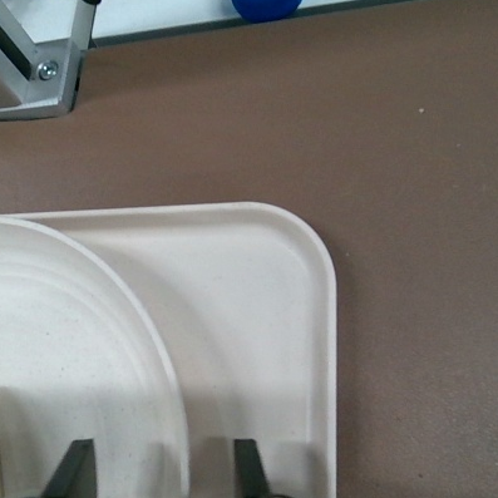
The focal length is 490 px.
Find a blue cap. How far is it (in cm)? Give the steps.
Position in the image: (255, 9)
Edges: (232, 3), (299, 3)
Apparent size = 299 - 232 = 67 px
True size ≈ 3.1 cm
Depth = focal length × true size / apparent size = 490 × 3.1 / 67 = 22.7 cm
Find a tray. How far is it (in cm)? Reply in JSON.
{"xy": [235, 284], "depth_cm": 19.1}
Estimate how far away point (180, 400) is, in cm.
16.9
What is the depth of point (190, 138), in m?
0.220
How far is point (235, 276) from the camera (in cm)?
19.2
